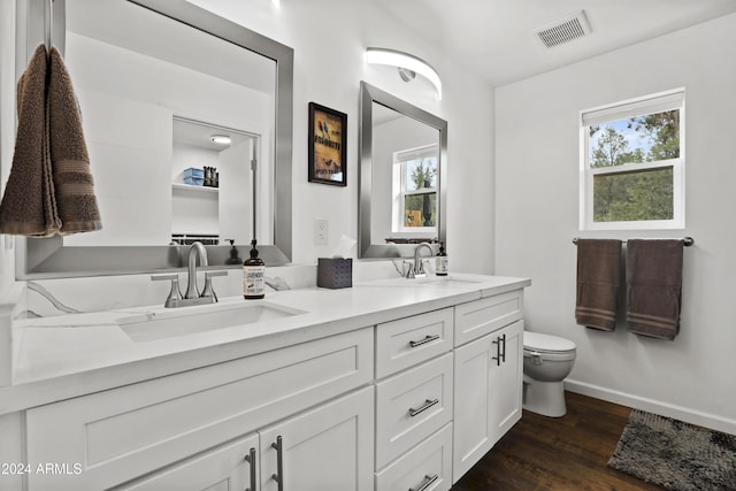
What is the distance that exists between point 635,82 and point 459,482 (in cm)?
258

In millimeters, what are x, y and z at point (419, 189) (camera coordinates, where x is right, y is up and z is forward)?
(310, 342, 2209)

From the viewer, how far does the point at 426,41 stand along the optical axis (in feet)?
7.55

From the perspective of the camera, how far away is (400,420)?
1146 mm

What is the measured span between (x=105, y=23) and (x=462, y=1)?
1686mm

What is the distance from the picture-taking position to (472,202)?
2723 mm

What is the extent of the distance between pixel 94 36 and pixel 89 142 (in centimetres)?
31

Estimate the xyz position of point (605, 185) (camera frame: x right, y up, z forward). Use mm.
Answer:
(1661, 418, 2549)

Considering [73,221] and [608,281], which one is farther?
[608,281]

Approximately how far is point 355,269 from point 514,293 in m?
0.83

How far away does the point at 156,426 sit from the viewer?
2.10 feet

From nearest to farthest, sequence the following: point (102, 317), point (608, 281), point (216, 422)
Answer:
point (216, 422) < point (102, 317) < point (608, 281)

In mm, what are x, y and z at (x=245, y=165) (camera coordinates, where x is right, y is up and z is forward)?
(-465, 305, 1383)

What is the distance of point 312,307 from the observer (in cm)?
110

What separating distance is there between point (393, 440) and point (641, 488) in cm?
127

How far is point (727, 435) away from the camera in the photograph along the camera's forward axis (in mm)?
2004

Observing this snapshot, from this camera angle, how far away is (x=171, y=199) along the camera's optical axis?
1.19 m

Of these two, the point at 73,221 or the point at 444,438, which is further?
the point at 444,438

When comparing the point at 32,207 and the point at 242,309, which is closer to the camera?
the point at 32,207

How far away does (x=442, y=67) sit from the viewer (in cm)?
245

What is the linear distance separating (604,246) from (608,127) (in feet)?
2.82

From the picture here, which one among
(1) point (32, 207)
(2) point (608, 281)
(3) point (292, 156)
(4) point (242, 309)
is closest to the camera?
(1) point (32, 207)

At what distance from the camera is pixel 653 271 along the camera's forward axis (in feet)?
7.21
